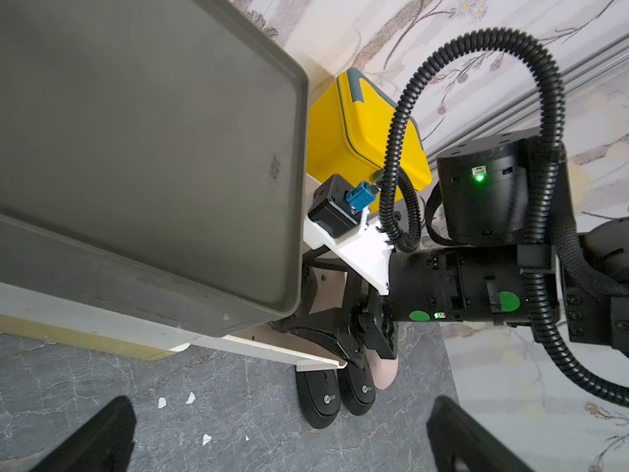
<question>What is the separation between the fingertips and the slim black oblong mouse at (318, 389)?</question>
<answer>approx 0.328 metres</answer>
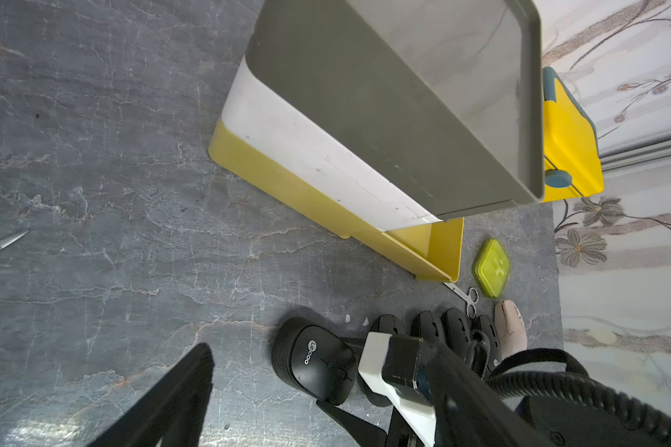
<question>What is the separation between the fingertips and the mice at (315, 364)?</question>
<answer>approx 0.193 metres</answer>
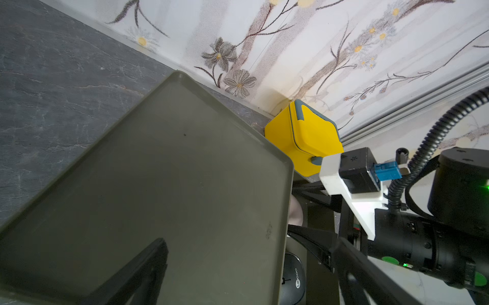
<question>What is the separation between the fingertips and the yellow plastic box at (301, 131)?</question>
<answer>approx 0.392 metres</answer>
